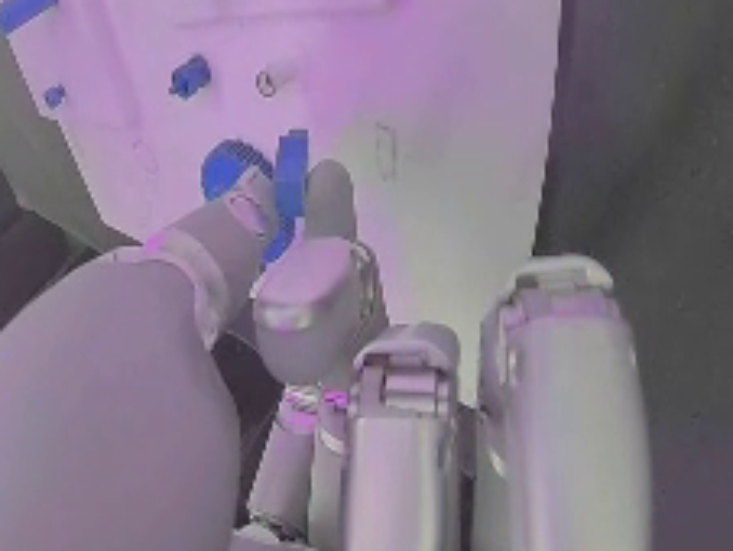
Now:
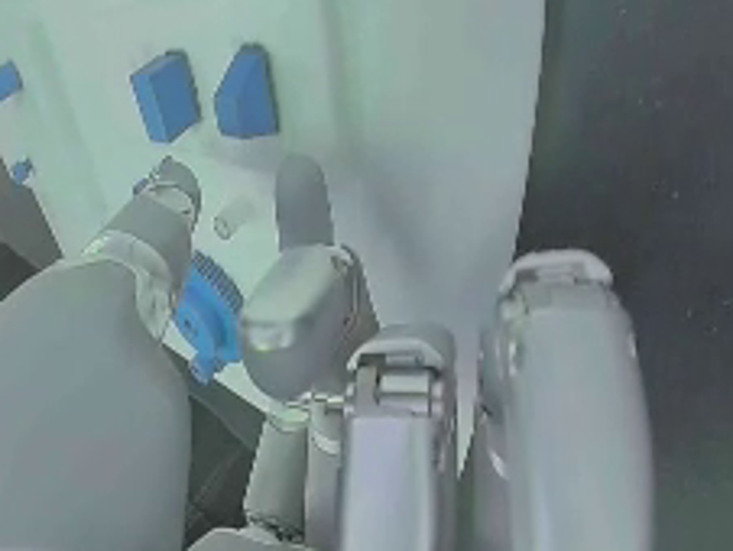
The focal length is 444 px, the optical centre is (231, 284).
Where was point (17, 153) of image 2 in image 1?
[47, 80]
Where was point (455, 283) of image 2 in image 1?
[506, 97]
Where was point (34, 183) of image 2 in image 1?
[63, 111]
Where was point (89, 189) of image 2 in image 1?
[124, 99]
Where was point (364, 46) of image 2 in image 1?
out of view
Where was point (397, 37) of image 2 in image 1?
out of view
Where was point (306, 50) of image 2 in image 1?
out of view
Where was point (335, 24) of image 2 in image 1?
out of view
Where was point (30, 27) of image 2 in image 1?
out of view
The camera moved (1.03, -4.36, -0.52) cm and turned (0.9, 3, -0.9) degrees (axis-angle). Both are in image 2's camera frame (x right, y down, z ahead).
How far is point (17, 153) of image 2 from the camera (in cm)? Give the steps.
In image 1: (47, 80)
Lens distortion: too large to triangulate
Depth ≈ 31.5 cm
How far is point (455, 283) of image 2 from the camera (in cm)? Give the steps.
In image 1: (506, 97)
Lens distortion: too large to triangulate
Depth ≈ 12.9 cm
